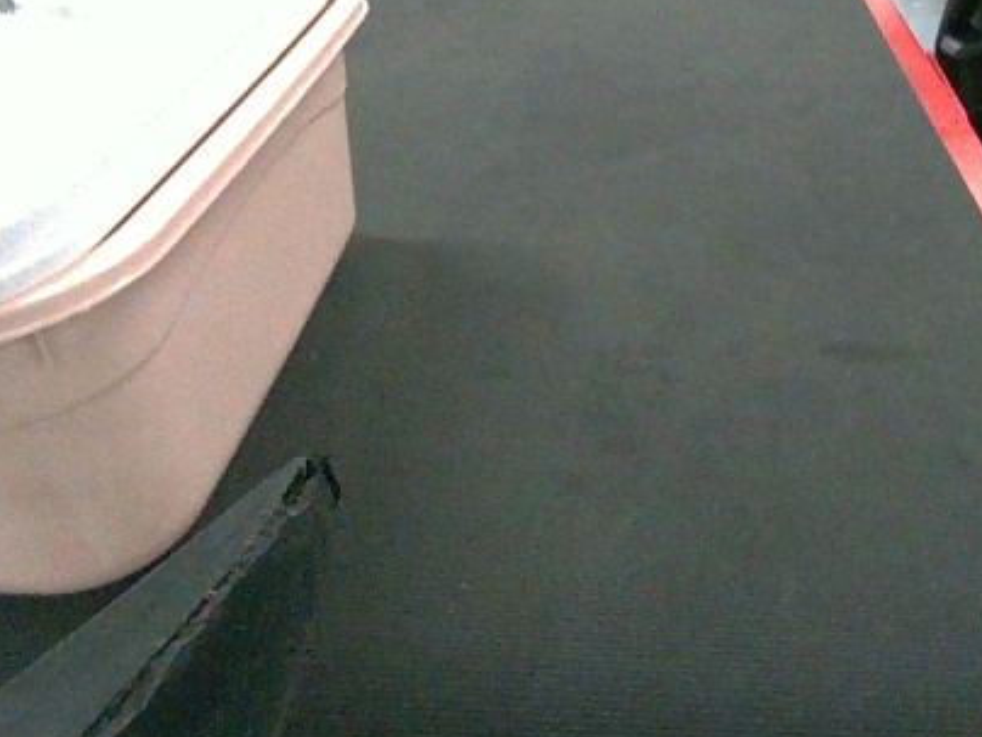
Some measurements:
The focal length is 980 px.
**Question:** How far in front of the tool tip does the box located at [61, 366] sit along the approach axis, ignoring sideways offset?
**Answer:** 15 centimeters

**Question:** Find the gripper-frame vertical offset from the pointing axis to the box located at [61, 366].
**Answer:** down by 10 centimeters

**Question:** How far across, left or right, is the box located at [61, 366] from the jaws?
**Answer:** left by 18 centimeters

